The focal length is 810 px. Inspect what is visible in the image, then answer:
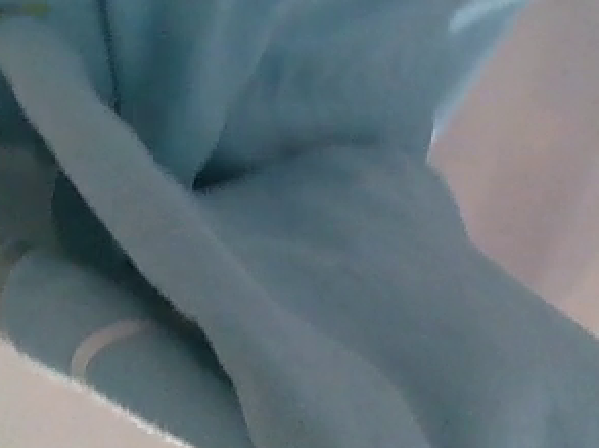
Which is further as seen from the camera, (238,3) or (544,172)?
(544,172)

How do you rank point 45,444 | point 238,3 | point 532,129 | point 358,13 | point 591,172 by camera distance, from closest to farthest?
point 238,3
point 358,13
point 45,444
point 532,129
point 591,172

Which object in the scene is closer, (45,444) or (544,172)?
(45,444)

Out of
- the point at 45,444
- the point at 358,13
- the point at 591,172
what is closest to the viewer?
the point at 358,13

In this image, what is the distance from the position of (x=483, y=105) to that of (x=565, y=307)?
0.710 ft

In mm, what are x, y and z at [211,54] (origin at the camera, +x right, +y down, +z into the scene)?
(-24, -47, 227)

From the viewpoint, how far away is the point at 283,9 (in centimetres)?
23.8

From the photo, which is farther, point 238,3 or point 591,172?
point 591,172

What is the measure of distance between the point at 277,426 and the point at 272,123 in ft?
0.564

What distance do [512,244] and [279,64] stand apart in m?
0.220

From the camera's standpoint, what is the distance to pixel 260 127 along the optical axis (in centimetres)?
25.4

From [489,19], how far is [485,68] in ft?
0.125

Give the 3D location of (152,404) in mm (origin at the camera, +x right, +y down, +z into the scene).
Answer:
(-22, 27, 123)

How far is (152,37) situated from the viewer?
222mm

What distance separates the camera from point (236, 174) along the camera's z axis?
0.827 ft

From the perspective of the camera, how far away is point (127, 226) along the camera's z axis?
134mm

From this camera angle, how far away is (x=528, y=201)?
1.351ft

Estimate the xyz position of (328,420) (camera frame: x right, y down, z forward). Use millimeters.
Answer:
(3, 23, 94)

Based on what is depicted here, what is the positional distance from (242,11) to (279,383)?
153 mm

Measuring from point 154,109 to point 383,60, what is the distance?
0.086 m

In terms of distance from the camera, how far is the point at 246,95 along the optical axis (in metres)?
0.246

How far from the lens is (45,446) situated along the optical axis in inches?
11.58

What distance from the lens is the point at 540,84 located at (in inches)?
14.34
